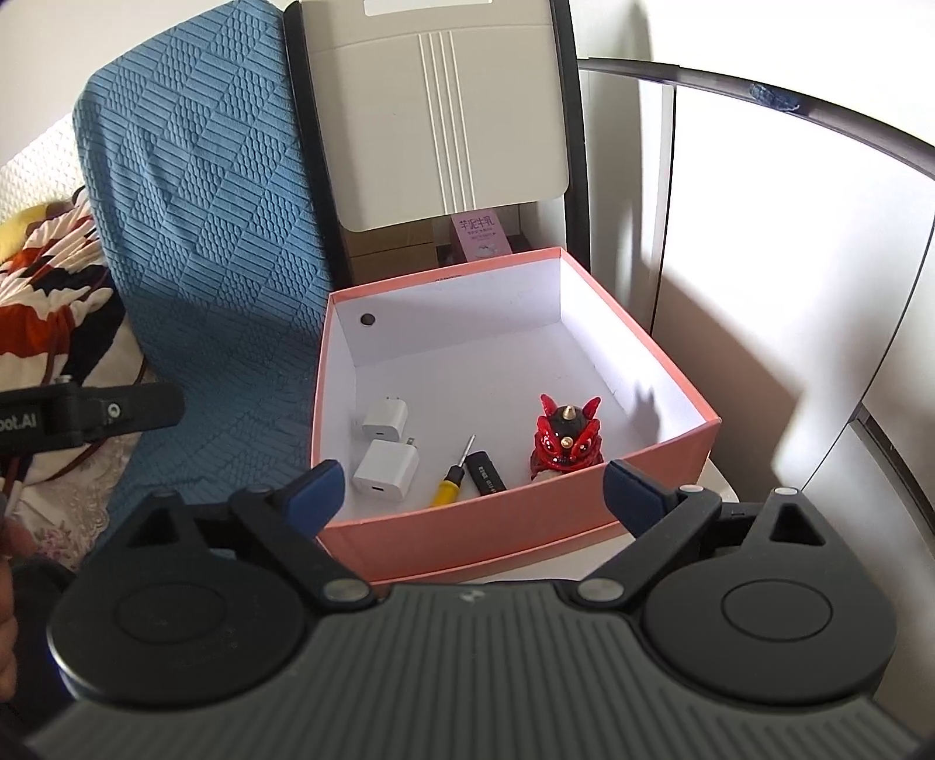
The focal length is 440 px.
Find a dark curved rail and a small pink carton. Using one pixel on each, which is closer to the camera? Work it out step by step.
Dark curved rail: at (760, 97), depth ~ 25.9 cm
Small pink carton: at (477, 237), depth ~ 125.5 cm
Compare the depths: 25.9 < 125.5
Closer to the camera: dark curved rail
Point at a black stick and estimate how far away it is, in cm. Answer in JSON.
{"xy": [485, 471], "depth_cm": 37.5}
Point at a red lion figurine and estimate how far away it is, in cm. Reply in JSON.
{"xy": [564, 442], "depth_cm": 32.4}
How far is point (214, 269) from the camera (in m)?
0.455
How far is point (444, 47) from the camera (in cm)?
37.3
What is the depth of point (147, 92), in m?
0.322
